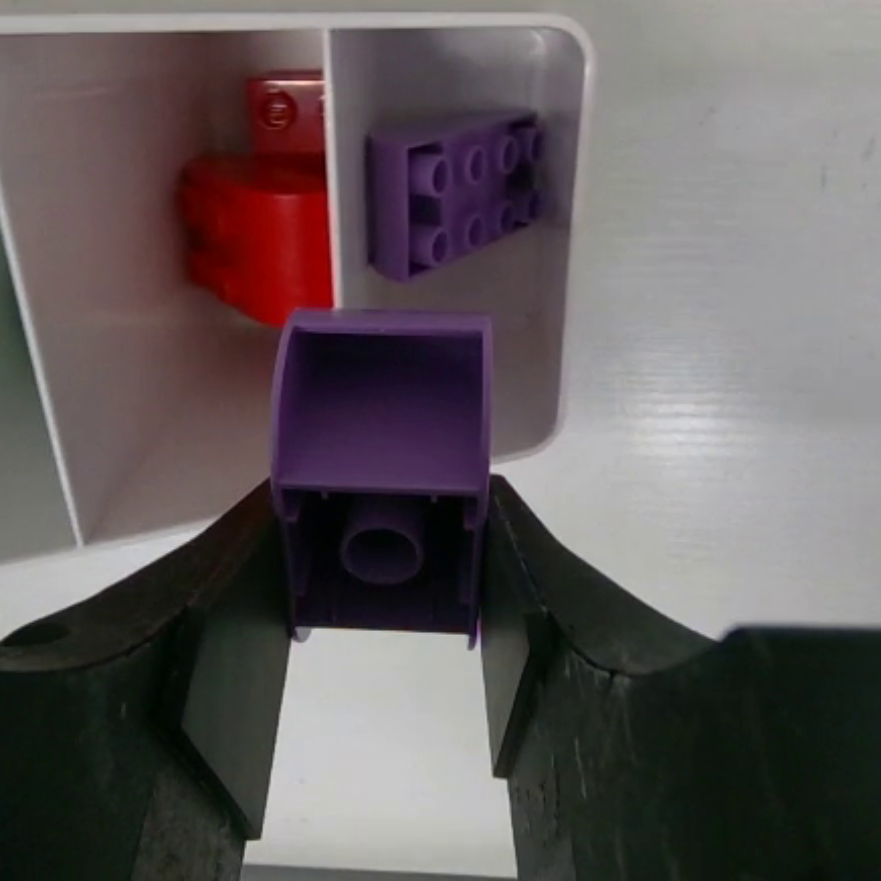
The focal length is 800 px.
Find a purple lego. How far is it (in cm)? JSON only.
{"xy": [380, 447], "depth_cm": 11.6}
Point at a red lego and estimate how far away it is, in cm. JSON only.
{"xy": [253, 215], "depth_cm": 17.7}
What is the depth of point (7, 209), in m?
0.125
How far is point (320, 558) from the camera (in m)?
0.132
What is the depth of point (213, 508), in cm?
16.5
